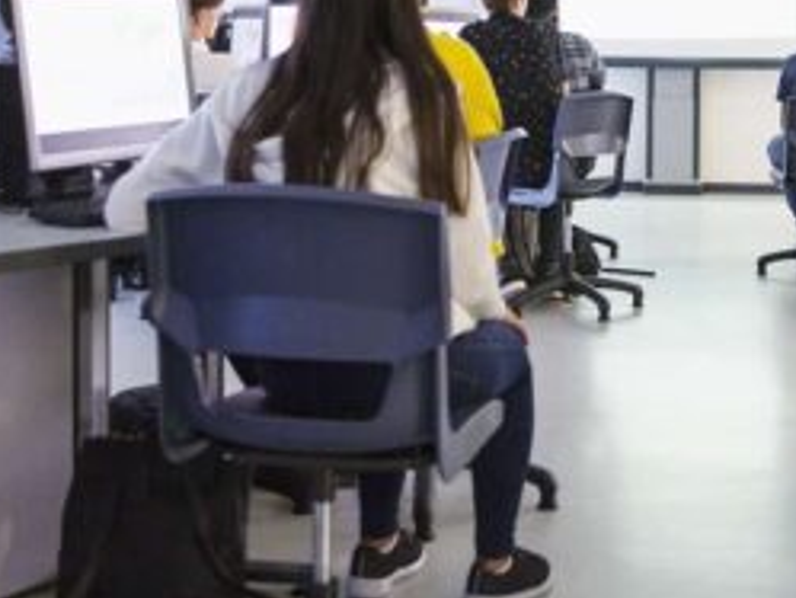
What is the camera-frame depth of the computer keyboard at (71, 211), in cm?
283.3
